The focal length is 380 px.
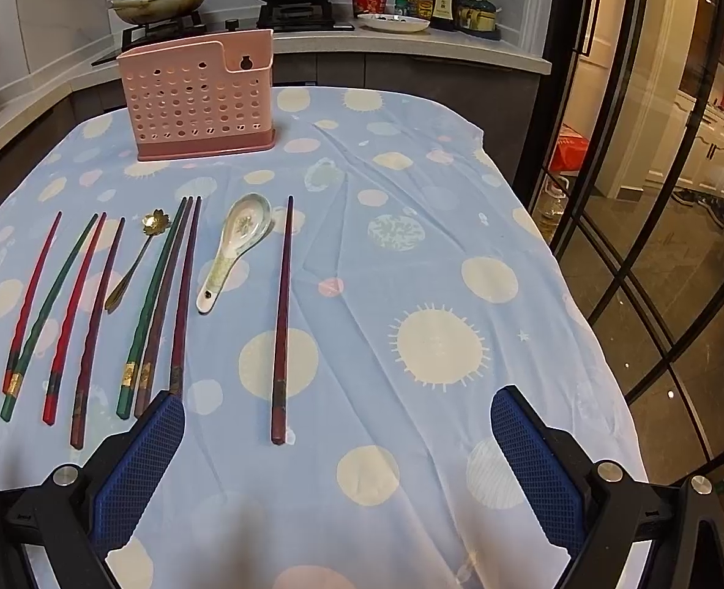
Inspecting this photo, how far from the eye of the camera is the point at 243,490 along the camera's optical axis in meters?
0.18

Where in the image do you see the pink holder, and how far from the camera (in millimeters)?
(199, 98), 365 millimeters

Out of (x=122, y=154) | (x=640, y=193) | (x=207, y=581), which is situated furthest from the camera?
(x=640, y=193)

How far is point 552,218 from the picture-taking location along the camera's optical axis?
1.32 metres

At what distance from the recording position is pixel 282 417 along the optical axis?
208mm

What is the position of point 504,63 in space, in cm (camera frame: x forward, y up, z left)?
(82.7, 61.2, -39.1)

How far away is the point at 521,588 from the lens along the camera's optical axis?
0.14 meters

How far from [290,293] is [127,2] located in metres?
1.10

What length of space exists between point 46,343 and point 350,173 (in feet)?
1.12

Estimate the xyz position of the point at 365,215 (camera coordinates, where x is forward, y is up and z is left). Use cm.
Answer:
(34.5, 7.2, -0.4)

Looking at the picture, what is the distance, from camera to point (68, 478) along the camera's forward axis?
0.194ft

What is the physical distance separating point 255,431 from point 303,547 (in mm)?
72

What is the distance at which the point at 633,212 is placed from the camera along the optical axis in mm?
1874

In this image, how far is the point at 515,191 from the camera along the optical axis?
1.19 meters

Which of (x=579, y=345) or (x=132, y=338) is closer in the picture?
(x=132, y=338)

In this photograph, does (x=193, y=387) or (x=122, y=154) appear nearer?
(x=193, y=387)

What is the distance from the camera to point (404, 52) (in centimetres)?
79.5

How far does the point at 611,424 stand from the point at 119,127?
71.6cm
